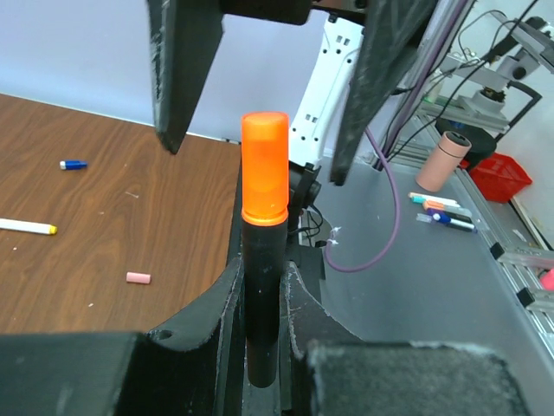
Tell me the distance between the camera and point (x=512, y=154).
=> 267.1 centimetres
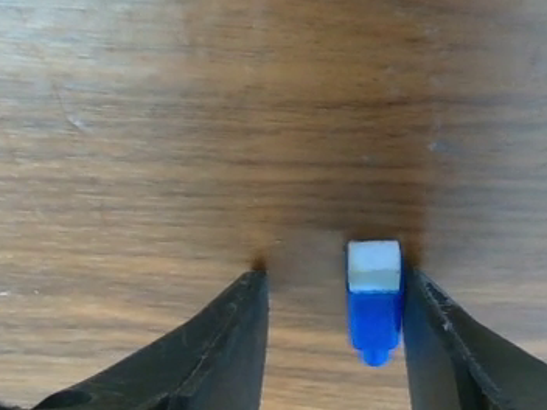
Tell me the distance between the camera and point (x=209, y=286).
=> 15.9 centimetres
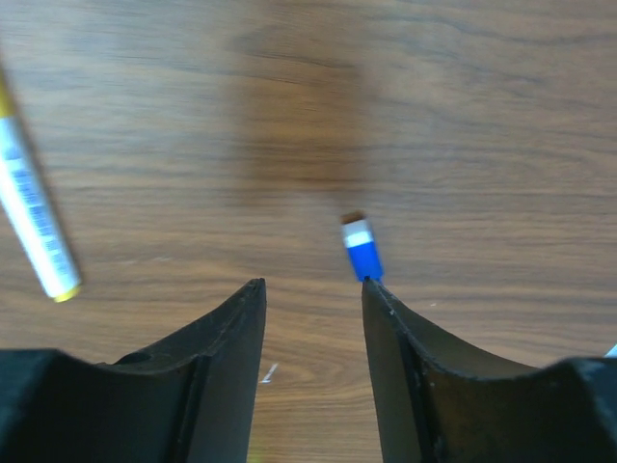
Tell me the distance between the camera and point (x=240, y=320).
=> 10.0 centimetres
